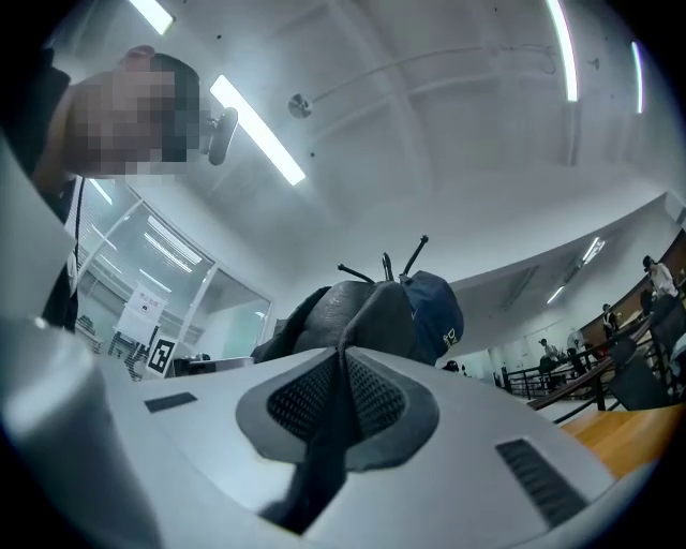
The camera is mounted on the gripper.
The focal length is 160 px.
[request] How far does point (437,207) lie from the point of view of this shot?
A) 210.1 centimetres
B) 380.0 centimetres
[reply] A) 210.1 centimetres
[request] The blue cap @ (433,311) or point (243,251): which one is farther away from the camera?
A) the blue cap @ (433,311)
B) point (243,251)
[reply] B) point (243,251)
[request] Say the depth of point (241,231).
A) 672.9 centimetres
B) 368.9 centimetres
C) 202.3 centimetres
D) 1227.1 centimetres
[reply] C) 202.3 centimetres
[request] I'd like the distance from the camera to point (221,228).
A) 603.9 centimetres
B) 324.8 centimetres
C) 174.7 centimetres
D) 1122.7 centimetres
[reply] C) 174.7 centimetres
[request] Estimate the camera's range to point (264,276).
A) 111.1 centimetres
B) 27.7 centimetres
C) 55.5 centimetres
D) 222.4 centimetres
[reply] D) 222.4 centimetres
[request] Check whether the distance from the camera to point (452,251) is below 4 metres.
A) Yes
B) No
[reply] A) Yes
